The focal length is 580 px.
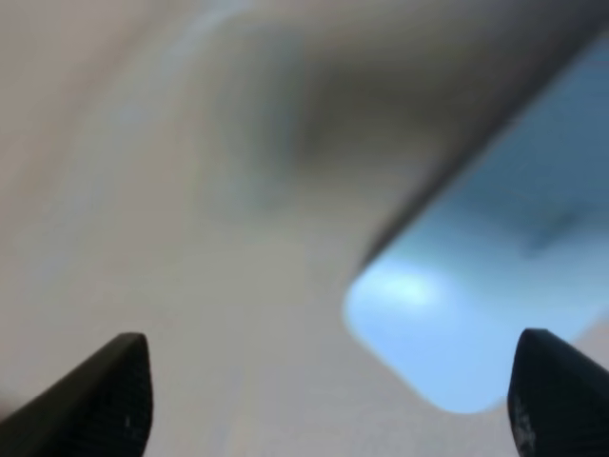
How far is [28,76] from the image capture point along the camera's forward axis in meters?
0.204

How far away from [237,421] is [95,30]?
14.0 centimetres

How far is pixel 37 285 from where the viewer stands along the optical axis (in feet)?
0.686

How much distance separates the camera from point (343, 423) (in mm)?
195

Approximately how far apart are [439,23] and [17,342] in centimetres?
18.3

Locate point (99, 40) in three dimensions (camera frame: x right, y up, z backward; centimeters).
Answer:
(-6.8, 6.1, -19.6)

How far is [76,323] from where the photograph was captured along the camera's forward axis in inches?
8.19

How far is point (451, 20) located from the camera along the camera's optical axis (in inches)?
6.98

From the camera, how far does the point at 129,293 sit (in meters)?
0.203

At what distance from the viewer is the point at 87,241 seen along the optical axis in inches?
8.07

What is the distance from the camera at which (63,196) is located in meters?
0.206

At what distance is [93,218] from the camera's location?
205 mm

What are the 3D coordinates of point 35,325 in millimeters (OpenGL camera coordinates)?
(-96, -37, -211)

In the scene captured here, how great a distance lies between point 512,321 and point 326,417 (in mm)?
69

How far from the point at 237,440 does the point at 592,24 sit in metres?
0.172

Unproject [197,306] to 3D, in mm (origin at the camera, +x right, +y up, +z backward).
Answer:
(-36, -29, -200)

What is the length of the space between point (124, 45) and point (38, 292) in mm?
92
